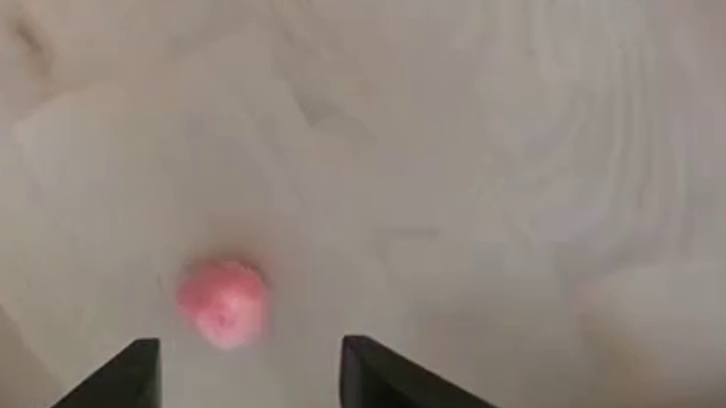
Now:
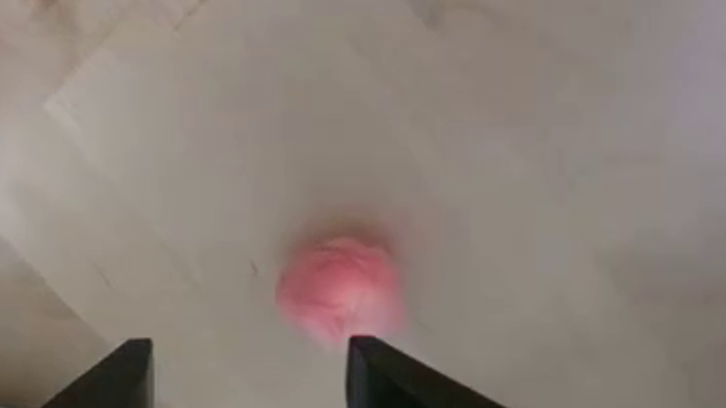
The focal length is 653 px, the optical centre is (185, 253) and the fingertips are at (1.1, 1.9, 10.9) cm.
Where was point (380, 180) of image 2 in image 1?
[263, 222]
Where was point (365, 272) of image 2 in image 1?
[245, 287]
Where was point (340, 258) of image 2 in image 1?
[228, 275]
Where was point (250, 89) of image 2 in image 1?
[176, 142]
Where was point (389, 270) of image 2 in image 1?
[262, 288]
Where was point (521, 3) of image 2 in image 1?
[369, 116]
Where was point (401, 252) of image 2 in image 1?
[272, 276]
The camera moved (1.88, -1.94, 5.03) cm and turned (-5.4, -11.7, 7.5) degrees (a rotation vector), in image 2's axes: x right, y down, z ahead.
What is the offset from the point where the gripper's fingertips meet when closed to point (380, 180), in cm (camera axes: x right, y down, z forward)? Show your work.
In image 1: (263, 222)
Lens distortion: small
Without the rotation = (263, 222) rotated by (5.4, 11.7, -7.5) degrees = (396, 137)
Parallax in y = 137 − 180 = -43 px
Pixels from centre = 137 − 253 = -116 px
Depth = (focal length × move down − pixels from centre × move ahead) / parallax = (653 × (-1.94) − (-116) × 5.03) / (-43) = (-1266.82 − (-583.48)) / (-43) = -683.34 / (-43) = 15.9 cm
Right of the camera = (x − centre x) × depth / focal length = (380 − 185) × 15.9 / 653 = 4.7 cm
Down from the camera = (y − centre y) × depth / focal length = (180 − 253) × 15.9 / 653 = -1.8 cm
From the fingertips = (right, down, depth) − fingertips = (4.7, -1.8, 15.9) − (1.1, 1.9, 10.9) = (3.6, -3.7, 5.0) cm
Between the fingers? no
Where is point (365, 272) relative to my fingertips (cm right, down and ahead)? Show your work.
In image 1: (245, 287)
Lens distortion: small
Without the rotation = (245, 287) rotated by (5.4, 11.7, -7.5) degrees = (384, 208)
Parallax in y = 208 − 272 = -64 px
Pixels from centre = 208 − 253 = -45 px
Depth = (focal length × move down − pixels from centre × move ahead) / parallax = (653 × (-1.94) − (-45) × 5.03) / (-64) = (-1266.82 − (-226.35)) / (-64) = -1040.47 / (-64) = 16.3 cm
Right of the camera = (x − centre x) × depth / focal length = (365 − 185) × 16.3 / 653 = 4.5 cm
Down from the camera = (y − centre y) × depth / focal length = (272 − 253) × 16.3 / 653 = 0.5 cm
From the fingertips = (right, down, depth) − fingertips = (4.5, 0.5, 16.3) − (1.1, 1.9, 10.9) = (3.4, -1.4, 5.4) cm
Between the fingers? no
